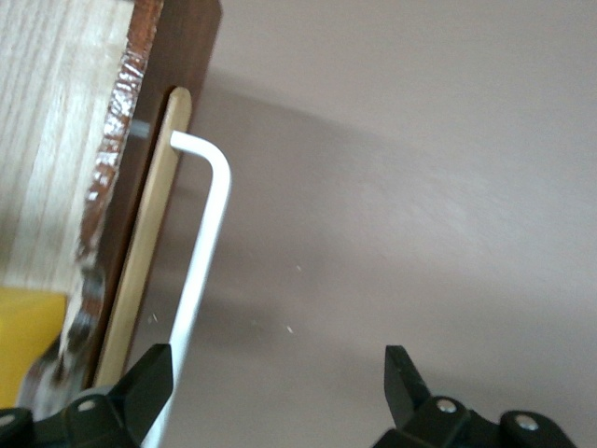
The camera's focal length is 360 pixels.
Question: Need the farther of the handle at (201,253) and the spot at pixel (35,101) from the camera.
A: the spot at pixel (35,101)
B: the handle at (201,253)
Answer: A: the spot at pixel (35,101)

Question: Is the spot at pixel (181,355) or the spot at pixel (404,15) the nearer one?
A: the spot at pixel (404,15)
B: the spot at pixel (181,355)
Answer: B: the spot at pixel (181,355)

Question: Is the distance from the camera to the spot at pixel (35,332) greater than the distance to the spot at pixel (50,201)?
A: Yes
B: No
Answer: B: No

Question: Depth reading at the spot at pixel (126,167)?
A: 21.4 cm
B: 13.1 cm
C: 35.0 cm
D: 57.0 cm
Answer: B: 13.1 cm

